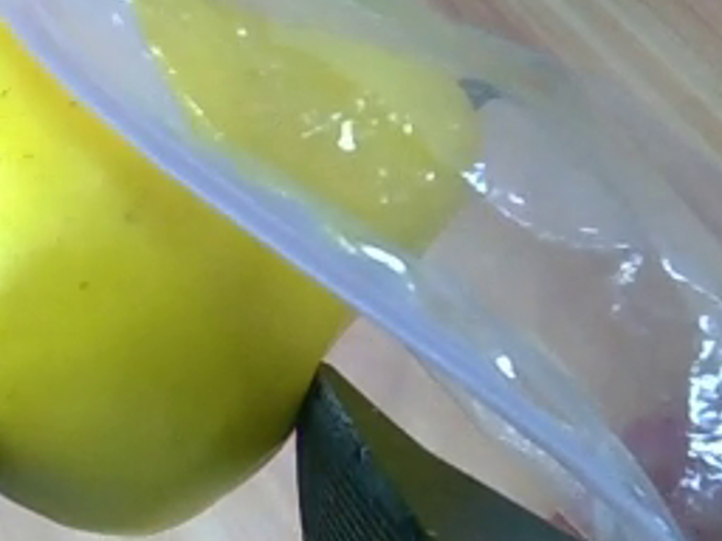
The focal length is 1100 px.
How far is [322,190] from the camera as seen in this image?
0.119 metres

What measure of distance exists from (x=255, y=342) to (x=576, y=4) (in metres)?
0.244

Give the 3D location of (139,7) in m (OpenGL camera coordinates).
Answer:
(-0.023, 0.027, -0.111)

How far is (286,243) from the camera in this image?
0.368 ft

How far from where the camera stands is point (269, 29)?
0.123m

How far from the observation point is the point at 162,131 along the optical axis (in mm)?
108

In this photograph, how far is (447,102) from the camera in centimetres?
14.1

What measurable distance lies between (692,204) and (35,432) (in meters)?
0.243

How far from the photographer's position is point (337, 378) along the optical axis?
0.451ft

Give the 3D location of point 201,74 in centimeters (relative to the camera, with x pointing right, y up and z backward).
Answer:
(-1.7, 2.1, -11.3)

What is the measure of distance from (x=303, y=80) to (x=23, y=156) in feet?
0.111

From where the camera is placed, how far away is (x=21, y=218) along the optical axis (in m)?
0.107

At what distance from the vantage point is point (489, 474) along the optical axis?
0.331 m

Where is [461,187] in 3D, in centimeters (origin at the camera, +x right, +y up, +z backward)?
(1.1, 1.0, -13.7)

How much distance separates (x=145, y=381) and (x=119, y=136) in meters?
0.026

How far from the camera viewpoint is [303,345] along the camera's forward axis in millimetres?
125
